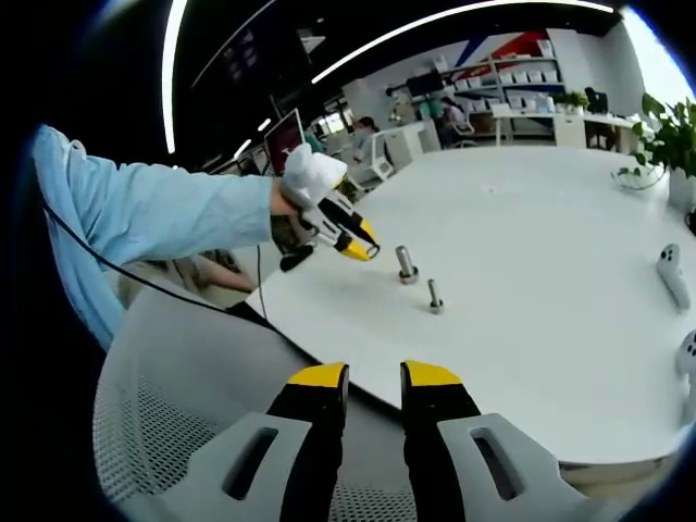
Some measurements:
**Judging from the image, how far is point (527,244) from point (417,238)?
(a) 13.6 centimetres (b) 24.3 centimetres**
b

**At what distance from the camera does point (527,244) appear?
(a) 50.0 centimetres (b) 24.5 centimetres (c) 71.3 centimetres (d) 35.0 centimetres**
d

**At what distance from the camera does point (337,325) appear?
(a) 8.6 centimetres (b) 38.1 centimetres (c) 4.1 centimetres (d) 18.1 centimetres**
b

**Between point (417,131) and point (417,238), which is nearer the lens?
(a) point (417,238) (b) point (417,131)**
a

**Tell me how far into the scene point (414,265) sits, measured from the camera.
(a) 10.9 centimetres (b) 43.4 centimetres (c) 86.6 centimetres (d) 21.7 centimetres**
b

